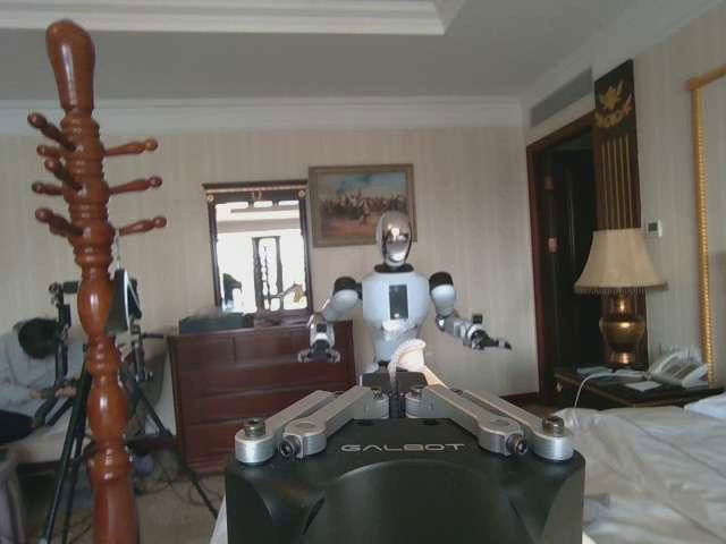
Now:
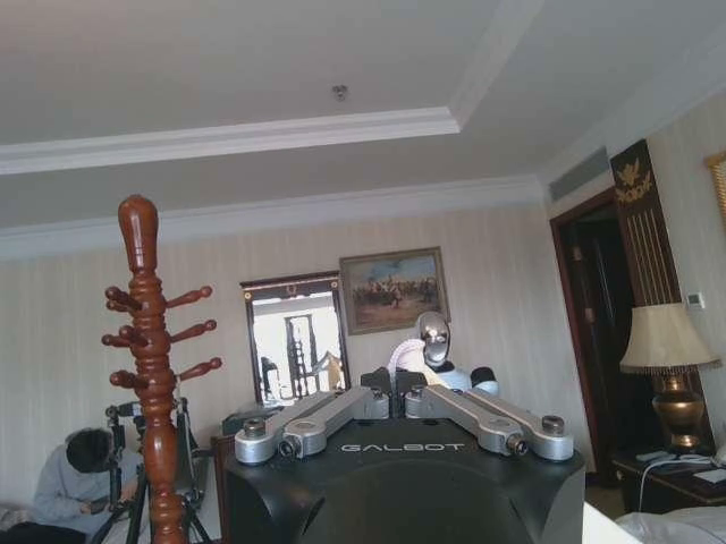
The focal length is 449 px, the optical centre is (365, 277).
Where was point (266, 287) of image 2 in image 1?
[229, 190]
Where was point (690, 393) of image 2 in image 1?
[634, 315]
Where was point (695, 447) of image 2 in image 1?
[631, 363]
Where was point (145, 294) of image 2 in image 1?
[80, 135]
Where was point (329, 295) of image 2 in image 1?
[296, 205]
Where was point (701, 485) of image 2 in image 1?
[630, 393]
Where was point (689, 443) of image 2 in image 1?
[626, 360]
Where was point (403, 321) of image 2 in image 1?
[369, 236]
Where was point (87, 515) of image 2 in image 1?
[37, 400]
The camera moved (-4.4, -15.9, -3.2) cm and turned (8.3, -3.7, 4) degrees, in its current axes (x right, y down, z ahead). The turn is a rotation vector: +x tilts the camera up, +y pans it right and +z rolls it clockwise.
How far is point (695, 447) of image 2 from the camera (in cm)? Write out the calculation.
Match in image 1: (631, 363)
Lens distortion: small
Without the rotation = (631, 363) rotated by (-8.3, 3.7, -4) degrees = (691, 416)
Parallax in y = 416 - 447 = -31 px
Pixels from centre = 416 - 277 = 139 px
Depth = (focal length * move down - pixels from centre * move ahead) / parallax = (449 * (-15.9) - 139 * (-3.2)) / (-31) = (-7139.1 - (-444.8)) / (-31) = -6694.3 / (-31) = 215.9 cm
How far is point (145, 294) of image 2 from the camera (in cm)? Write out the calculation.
Match in image 1: (80, 135)
Lens distortion: small
Without the rotation = (80, 135) rotated by (-8.3, 3.7, -4) degrees = (121, 225)
Parallax in y = 225 - 294 = -69 px
Pixels from centre = 225 - 277 = -52 px
Depth = (focal length * move down - pixels from centre * move ahead) / parallax = (449 * (-15.9) - (-52) * (-3.2)) / (-69) = (-7139.1 - 166.4) / (-69) = -7305.5 / (-69) = 105.9 cm
